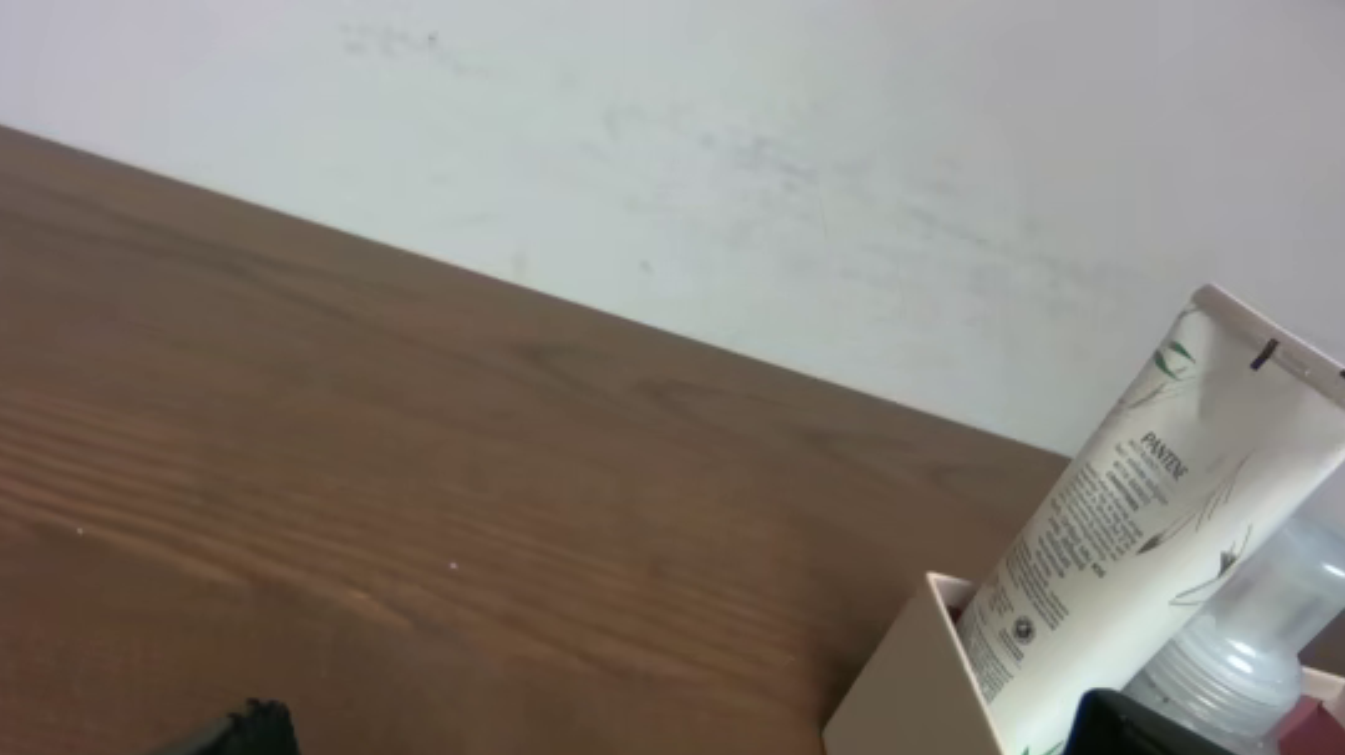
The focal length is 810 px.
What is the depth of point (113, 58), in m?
0.54
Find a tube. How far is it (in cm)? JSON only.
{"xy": [1241, 414], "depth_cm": 20.5}
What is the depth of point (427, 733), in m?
0.28
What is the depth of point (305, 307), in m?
0.49
